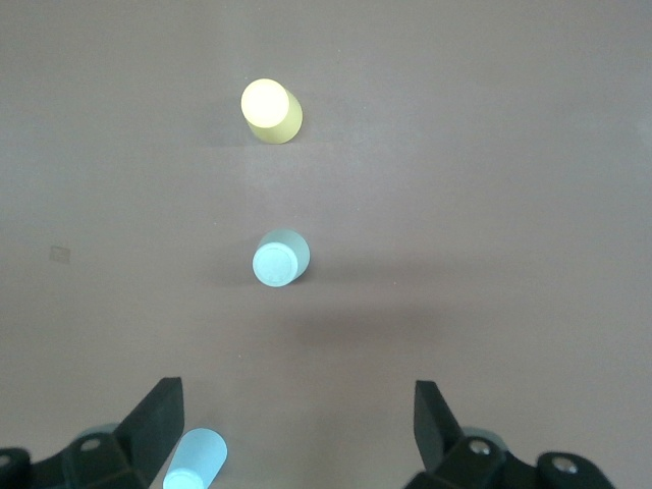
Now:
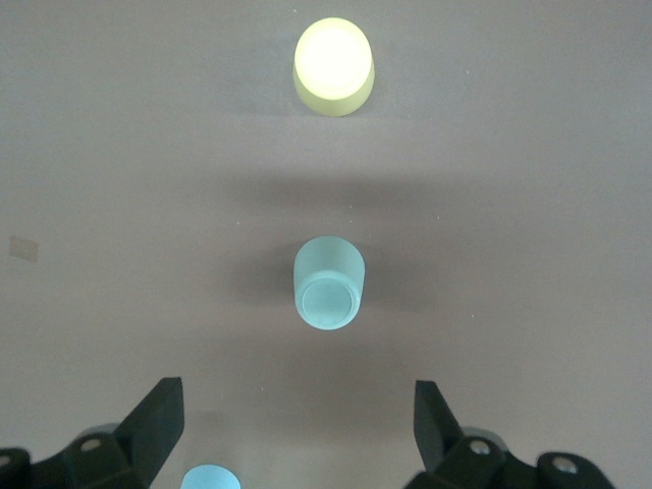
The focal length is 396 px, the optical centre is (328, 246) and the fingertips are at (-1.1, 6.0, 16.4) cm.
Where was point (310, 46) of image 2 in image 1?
[250, 96]
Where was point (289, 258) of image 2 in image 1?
[253, 247]
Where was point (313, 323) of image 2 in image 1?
[266, 282]
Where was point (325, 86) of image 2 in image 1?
[260, 119]
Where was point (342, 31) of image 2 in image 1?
[269, 86]
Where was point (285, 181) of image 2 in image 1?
[247, 191]
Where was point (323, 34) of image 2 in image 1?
[257, 88]
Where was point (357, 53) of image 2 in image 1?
[279, 98]
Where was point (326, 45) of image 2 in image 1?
[260, 95]
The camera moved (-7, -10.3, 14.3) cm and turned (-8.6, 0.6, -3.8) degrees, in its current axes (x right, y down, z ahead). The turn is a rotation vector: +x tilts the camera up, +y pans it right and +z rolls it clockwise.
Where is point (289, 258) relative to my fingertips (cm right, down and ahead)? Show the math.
Match in image 1: (253, 247)
Lens distortion: small
With the camera's turn undone = (253, 247) rotated by (8.6, -0.6, 3.8) degrees = (250, 182)
Disparity in y = 182 − 258 = -76 px
Pixels from centre = 182 − 246 = -64 px
Depth = (focal length × move down − pixels from centre × move ahead) / disparity = (396 × (-10.3) − (-64) × 14.3) / (-76) = (-4078.8 − (-915.2)) / (-76) = -3163.6 / (-76) = 41.6 cm
Right of the camera = (x − centre x) × depth / focal length = (289 − 328) × 41.6 / 396 = -4.1 cm
Down from the camera = (y − centre y) × depth / focal length = (258 − 246) × 41.6 / 396 = 1.3 cm
Offset = (right, down, depth) − fingertips = (-4.1, 1.3, 41.6) − (-1.1, 6.0, 16.4) = (-3.0, -4.7, 25.2) cm
Between the fingers? no
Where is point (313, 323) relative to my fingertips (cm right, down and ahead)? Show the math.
Match in image 1: (266, 282)
Lens distortion: small
With the camera's turn undone = (266, 282) rotated by (8.6, -0.6, 3.8) degrees = (262, 218)
Disparity in y = 218 − 323 = -105 px
Pixels from centre = 218 − 246 = -28 px
Depth = (focal length × move down − pixels from centre × move ahead) / disparity = (396 × (-10.3) − (-28) × 14.3) / (-105) = (-4078.8 − (-400.4)) / (-105) = -3678.4 / (-105) = 35.0 cm
Right of the camera = (x − centre x) × depth / focal length = (313 − 328) × 35.0 / 396 = -1.3 cm
Down from the camera = (y − centre y) × depth / focal length = (323 − 246) × 35.0 / 396 = 6.8 cm
Offset = (right, down, depth) − fingertips = (-1.3, 6.8, 35.0) − (-1.1, 6.0, 16.4) = (-0.2, 0.8, 18.6) cm
Between the fingers? no
